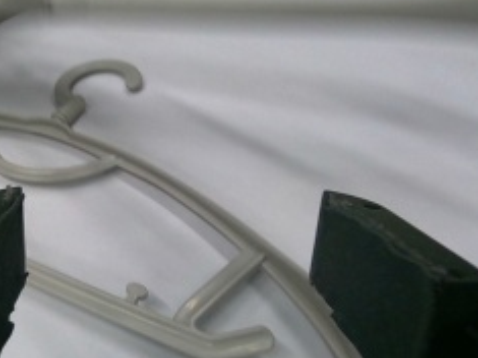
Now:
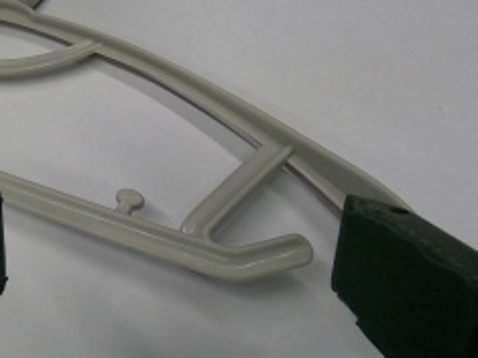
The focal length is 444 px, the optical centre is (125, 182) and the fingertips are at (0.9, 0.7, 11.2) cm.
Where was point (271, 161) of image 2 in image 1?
[249, 264]
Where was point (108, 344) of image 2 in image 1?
out of view
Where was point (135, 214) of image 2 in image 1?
[140, 304]
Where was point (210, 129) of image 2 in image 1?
[204, 232]
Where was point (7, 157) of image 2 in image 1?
[44, 251]
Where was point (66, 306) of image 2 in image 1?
out of view
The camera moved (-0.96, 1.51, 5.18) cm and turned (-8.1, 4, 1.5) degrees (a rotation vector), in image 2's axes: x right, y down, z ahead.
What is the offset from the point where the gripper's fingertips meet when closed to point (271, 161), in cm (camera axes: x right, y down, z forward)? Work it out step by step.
In image 1: (249, 264)
Lens distortion: small
Corrected for the turn = (249, 264) rotated by (8.1, -4, -1.5) degrees = (216, 197)
Parallax in x = 216 - 271 = -55 px
Pixels from centre = 216 - 125 = 91 px
Depth = (focal length × move right - pixels from centre × move ahead) / parallax = (444 × (-0.96) - 91 × 5.18) / (-55) = (-426.24 - 471.38) / (-55) = -897.62 / (-55) = 16.3 cm
Right of the camera = (x - centre x) × depth / focal length = (271 - 125) × 16.3 / 444 = 5.4 cm
Down from the camera = (y - centre y) × depth / focal length = (161 - 182) × 16.3 / 444 = -0.8 cm
Offset = (right, down, depth) - fingertips = (5.4, -0.8, 16.3) - (0.9, 0.7, 11.2) = (4.5, -1.5, 5.1) cm
Between the fingers? no
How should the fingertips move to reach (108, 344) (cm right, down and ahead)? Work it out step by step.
In image 1: out of view, so can't triangulate
Depth by eye ≈ 13.7 cm
Right of the camera = (x - centre x) × depth / focal length = (108 - 125) × 13.7 / 444 = -0.5 cm
Down from the camera = (y - centre y) × depth / focal length = (344 - 182) × 13.7 / 444 = 5.0 cm
Offset = (right, down, depth) - fingertips = (-0.5, 5.0, 13.7) - (0.9, 0.7, 11.2) = (-1.4, 4.3, 2.5) cm
Between the fingers? no
